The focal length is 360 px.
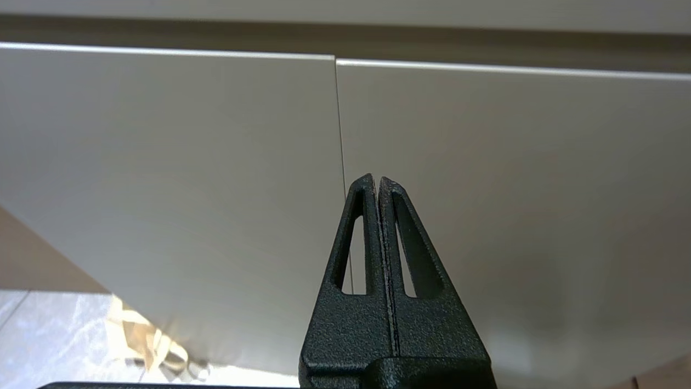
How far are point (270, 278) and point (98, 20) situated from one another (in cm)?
38.8

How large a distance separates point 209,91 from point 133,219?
270mm

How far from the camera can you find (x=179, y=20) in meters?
0.241

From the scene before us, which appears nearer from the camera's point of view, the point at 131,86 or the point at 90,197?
the point at 131,86

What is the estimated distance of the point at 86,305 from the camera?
107.4 cm

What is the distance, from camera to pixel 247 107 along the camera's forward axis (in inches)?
11.42

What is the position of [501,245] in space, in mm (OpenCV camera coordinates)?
(172, 56, 389)

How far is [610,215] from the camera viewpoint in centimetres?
32.7

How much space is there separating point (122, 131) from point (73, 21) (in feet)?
0.329

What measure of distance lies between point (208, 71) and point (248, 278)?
1.196 feet

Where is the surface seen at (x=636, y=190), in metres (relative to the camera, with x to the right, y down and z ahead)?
(0.248, -0.003, 0.299)

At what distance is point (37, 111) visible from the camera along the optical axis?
1.074ft

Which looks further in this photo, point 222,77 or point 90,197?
point 90,197

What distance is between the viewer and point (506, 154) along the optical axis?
0.946ft

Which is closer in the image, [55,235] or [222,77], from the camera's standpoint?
[222,77]

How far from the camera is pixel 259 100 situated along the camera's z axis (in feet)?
0.926

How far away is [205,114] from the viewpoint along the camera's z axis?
302 mm

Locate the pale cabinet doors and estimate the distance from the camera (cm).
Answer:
[215,162], 34.8 cm
